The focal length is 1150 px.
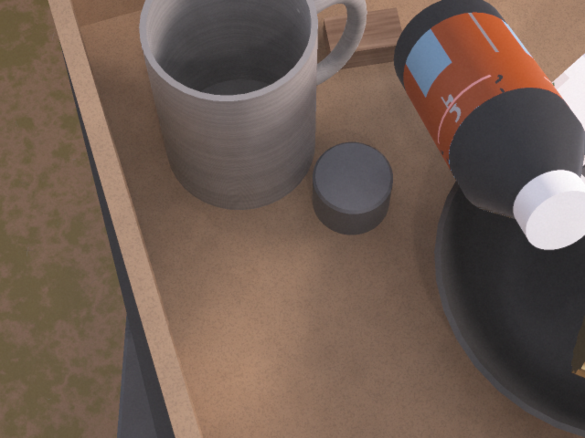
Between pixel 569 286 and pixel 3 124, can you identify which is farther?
pixel 3 124

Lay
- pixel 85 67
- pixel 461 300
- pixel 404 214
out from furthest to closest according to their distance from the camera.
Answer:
pixel 404 214 > pixel 461 300 > pixel 85 67

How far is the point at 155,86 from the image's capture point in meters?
0.519

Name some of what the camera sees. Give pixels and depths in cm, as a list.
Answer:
- bottle [495,119]: 45.9 cm
- block [372,40]: 62.2 cm

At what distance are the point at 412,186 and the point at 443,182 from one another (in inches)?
0.65

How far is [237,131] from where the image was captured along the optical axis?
52.1cm

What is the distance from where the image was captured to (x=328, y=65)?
59.7cm

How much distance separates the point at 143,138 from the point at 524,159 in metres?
0.238

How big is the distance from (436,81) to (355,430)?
17.3cm

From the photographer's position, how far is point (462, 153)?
0.468m

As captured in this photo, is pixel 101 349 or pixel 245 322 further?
pixel 101 349

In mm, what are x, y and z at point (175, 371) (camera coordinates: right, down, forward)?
(-45, 59, 442)

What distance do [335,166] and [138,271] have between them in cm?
15.2

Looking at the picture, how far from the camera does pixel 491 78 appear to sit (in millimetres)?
476

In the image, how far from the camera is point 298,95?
20.49 inches

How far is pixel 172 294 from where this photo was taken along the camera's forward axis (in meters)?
0.580

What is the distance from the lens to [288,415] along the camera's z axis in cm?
55.3

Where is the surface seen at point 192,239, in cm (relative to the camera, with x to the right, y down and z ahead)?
(-5.2, 1.1, 59.2)
